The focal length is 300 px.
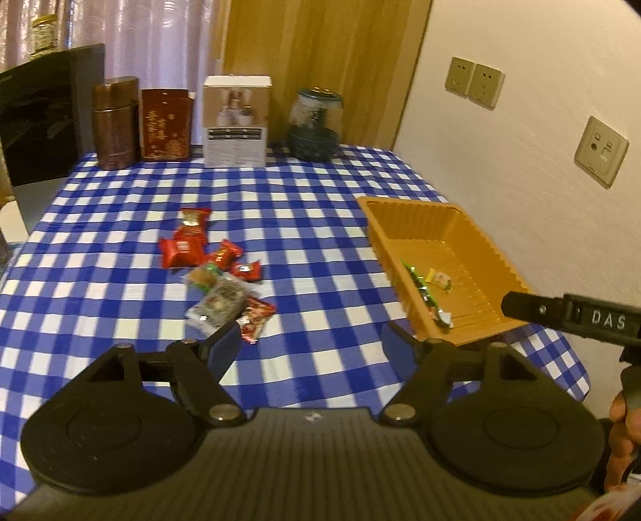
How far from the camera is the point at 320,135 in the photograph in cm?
63.1

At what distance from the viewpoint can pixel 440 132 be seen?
0.65 m

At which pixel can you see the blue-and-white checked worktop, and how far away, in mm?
(120, 257), 357 mm

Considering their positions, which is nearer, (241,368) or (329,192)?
(241,368)

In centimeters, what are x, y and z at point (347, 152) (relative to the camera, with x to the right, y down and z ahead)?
(9.7, -26.8, 76.0)

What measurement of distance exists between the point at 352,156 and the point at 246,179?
12.26 inches

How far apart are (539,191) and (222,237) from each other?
1.799ft

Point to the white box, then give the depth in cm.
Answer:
[236, 120], 53.9 cm

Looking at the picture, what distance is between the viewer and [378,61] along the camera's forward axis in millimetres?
650

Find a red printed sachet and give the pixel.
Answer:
(256, 317)

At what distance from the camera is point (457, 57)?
533 millimetres

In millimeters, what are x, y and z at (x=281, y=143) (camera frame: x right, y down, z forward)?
(-76, -283, 734)

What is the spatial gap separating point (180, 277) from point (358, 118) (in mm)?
636

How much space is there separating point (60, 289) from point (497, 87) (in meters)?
0.82

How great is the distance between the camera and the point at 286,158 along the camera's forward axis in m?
0.68

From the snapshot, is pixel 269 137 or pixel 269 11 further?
pixel 269 137

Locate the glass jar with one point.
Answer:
(316, 124)

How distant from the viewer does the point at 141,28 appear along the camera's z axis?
946 millimetres

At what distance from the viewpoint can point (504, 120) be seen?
0.46 meters

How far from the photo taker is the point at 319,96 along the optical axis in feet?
1.92
